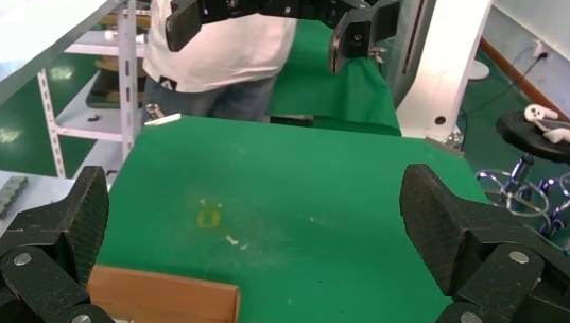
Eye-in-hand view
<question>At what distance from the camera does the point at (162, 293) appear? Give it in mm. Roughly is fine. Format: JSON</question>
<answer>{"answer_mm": 524}</answer>
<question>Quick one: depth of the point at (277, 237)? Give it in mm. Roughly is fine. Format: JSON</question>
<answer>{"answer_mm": 676}</answer>
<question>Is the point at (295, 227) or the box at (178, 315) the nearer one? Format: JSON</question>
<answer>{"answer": "box at (178, 315)"}</answer>
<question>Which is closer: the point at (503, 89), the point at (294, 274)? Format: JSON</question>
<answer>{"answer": "point at (294, 274)"}</answer>
